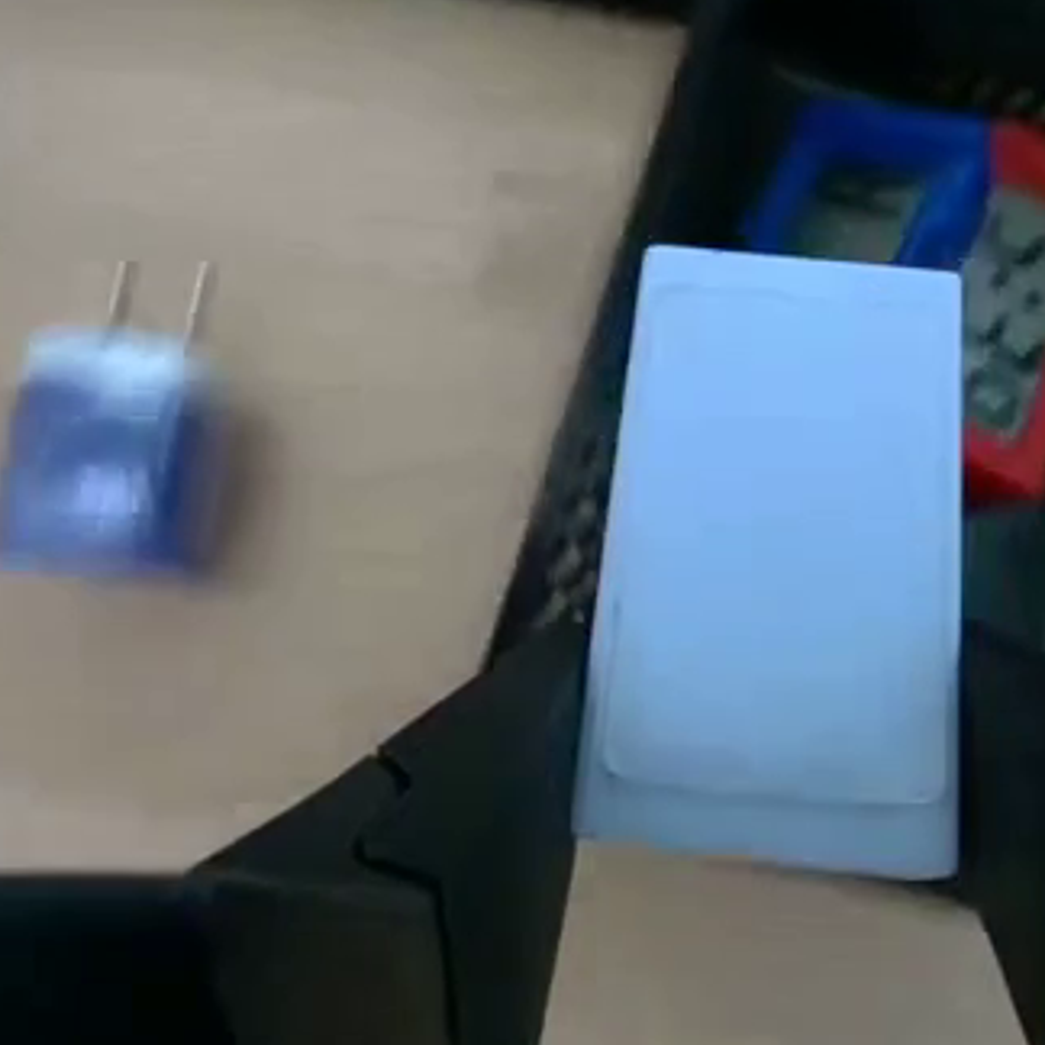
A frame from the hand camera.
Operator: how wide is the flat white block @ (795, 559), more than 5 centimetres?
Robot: no
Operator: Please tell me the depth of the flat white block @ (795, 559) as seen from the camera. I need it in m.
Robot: 0.098 metres
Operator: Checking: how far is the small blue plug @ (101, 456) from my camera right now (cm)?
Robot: 15.5 centimetres
